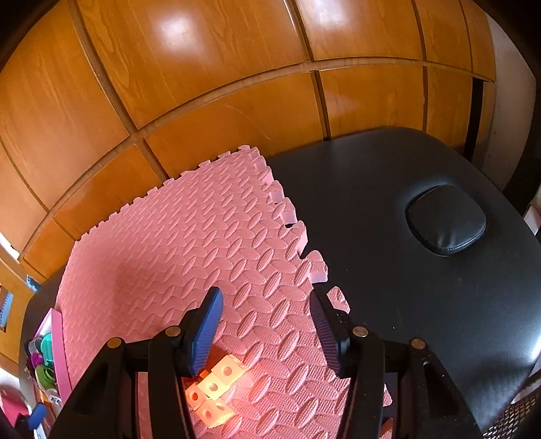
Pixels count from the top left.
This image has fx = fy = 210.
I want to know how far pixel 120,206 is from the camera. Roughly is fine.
17 inches.

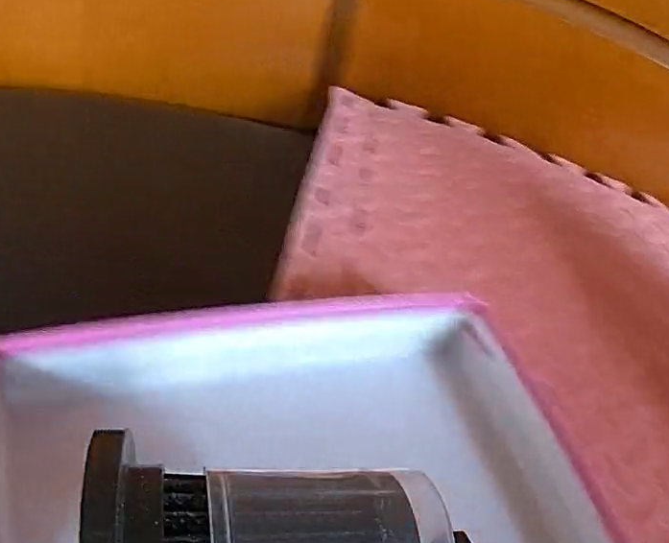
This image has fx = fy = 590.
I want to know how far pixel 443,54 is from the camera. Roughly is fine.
17 inches.

